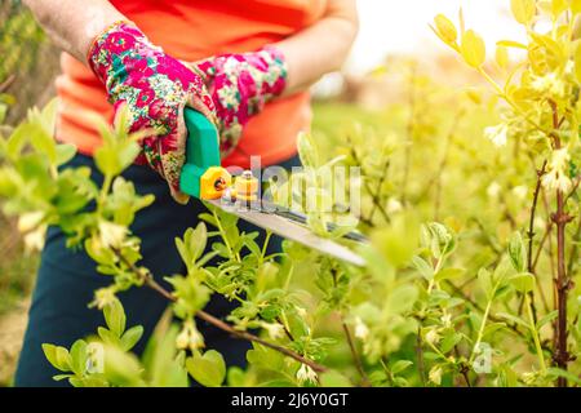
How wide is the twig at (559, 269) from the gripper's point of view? 8 mm
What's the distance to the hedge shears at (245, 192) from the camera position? 1151 mm
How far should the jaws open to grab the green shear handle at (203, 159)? 38 mm
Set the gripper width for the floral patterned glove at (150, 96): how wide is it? 105 mm
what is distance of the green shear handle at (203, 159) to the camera 1223 mm
